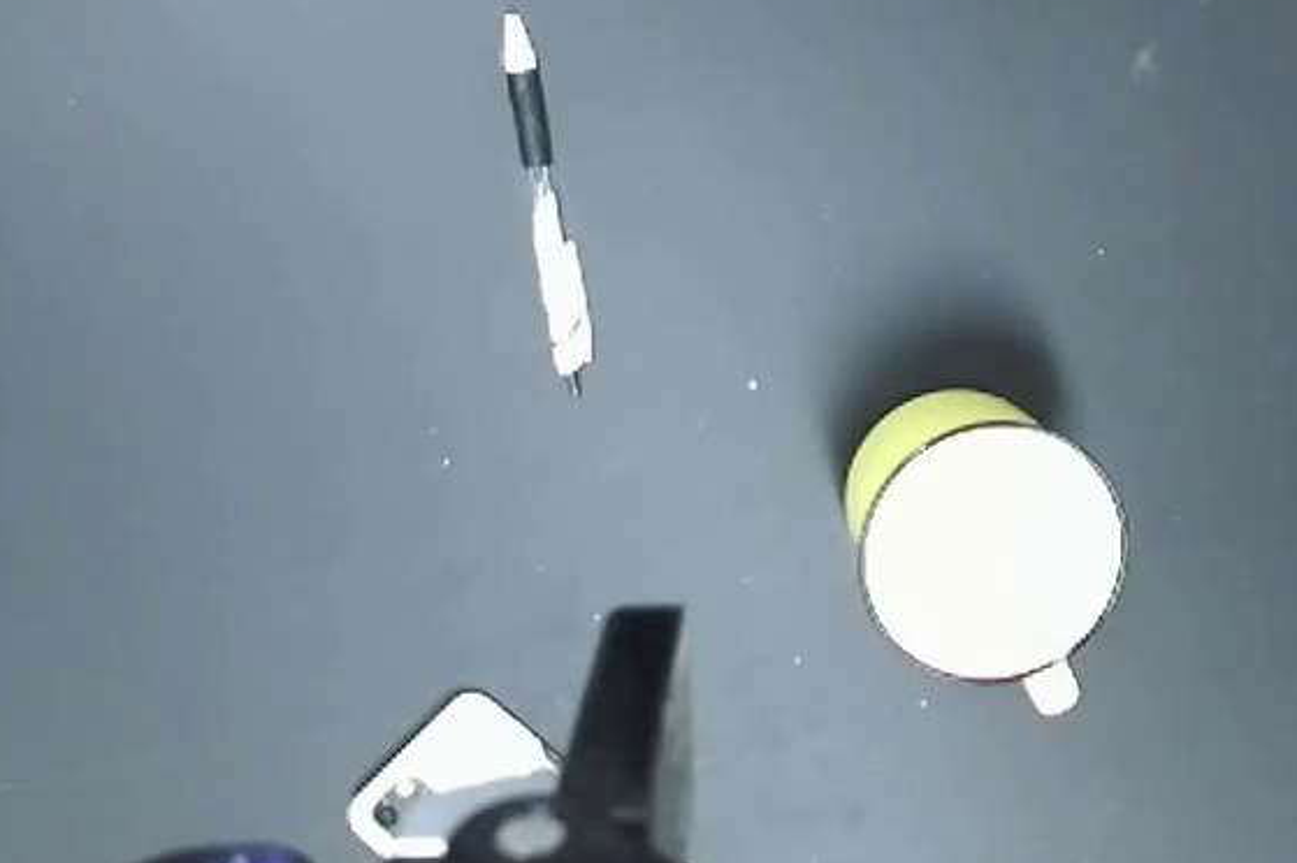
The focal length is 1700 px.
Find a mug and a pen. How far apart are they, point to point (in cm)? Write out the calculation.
Mug: pixel (989, 550), depth ≈ 59.1 cm
Pen: pixel (546, 212), depth ≈ 63.0 cm
Offset across the image ≈ 20.3 cm
Depth offset = 63.0 − 59.1 = 3.9 cm
Distance = √(offset across the image² + depth offset²) = √(20.3² + 3.9²) = 20.7 cm
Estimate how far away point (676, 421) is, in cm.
65.9
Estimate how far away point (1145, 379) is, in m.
0.678
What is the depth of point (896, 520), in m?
0.585
